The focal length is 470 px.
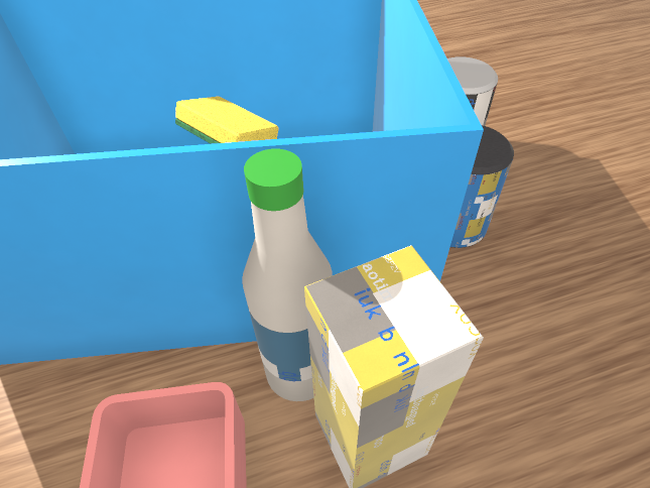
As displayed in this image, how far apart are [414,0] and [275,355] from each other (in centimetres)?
30.8

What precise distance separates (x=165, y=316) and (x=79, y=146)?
33.4 centimetres

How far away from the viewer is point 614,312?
453 millimetres

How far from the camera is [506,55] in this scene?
770mm

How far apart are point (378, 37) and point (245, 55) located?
151 millimetres

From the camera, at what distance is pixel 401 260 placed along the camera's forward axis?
26.2 cm

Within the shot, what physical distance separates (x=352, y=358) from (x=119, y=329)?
0.260m

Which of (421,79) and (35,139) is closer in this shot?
(421,79)

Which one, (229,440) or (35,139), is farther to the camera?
(35,139)

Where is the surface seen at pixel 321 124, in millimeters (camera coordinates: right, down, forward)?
(-4, -154, 616)

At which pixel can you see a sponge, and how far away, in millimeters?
[222, 121], 474 millimeters

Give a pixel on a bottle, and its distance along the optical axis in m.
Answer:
[281,271], 0.280 m

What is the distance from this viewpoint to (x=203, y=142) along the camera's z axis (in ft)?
2.032

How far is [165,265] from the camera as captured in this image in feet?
1.132

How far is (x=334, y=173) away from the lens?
0.967 feet

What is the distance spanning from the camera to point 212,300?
15.11 inches

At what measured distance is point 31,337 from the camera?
39.8 centimetres

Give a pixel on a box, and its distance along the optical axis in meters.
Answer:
[385, 362], 0.222 meters

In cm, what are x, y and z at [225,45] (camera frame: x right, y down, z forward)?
(-11.0, -21.8, 52.7)

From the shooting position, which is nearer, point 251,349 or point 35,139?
point 251,349
